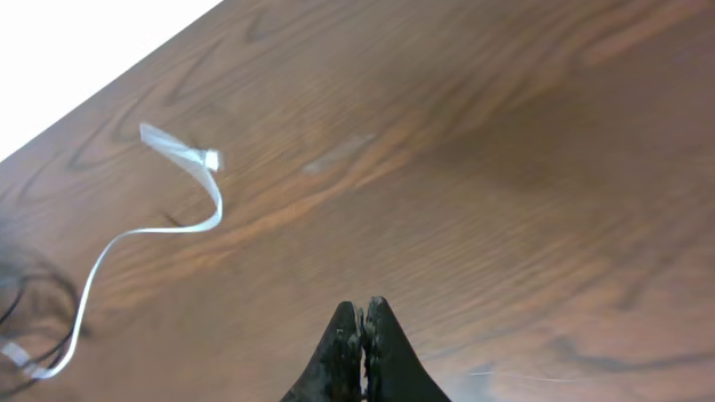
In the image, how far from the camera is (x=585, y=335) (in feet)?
0.87

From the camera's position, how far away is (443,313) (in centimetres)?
30.4

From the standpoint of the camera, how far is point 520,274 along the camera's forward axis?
29.1 centimetres

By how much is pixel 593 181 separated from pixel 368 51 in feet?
0.82

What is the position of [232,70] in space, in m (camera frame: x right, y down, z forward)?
(-0.158, -0.166, 0.466)

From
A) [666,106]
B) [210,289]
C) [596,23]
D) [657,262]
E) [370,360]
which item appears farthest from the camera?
[210,289]

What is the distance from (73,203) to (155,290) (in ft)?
0.71

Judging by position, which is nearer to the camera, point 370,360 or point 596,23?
point 370,360

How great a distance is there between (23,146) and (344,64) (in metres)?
0.57

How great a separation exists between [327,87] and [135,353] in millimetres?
363

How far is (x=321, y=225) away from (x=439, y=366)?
162mm

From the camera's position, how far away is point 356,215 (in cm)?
35.4

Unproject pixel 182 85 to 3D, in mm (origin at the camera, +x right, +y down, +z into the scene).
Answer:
(-236, -156, 492)

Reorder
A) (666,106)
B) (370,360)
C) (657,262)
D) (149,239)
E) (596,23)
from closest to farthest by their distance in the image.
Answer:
(370,360)
(657,262)
(666,106)
(596,23)
(149,239)

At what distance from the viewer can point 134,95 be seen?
525 mm

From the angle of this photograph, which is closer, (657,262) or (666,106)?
(657,262)

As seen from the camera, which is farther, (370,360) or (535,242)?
(535,242)

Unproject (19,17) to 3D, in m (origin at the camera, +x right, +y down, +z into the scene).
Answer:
(-0.408, -0.222, 0.440)

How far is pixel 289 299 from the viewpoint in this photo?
35.6 centimetres

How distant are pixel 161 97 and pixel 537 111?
1.527 feet

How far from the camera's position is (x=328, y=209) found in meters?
0.37

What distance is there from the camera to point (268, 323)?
0.36m

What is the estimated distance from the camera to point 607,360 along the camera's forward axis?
0.26 m
